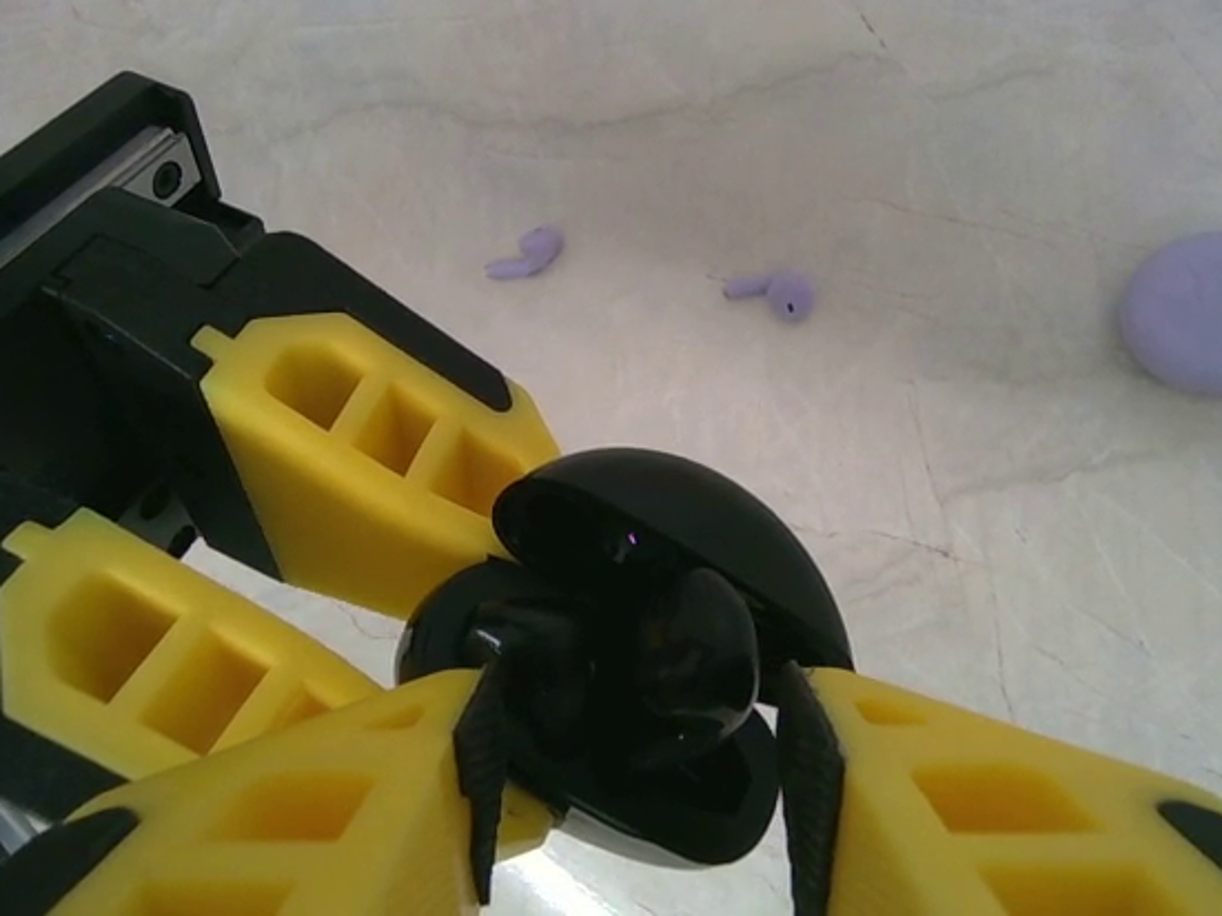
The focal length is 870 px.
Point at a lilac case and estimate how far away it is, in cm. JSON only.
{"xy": [1216, 311], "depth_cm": 25.3}
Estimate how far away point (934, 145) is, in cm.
31.4
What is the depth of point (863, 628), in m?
0.280
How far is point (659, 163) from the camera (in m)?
0.348
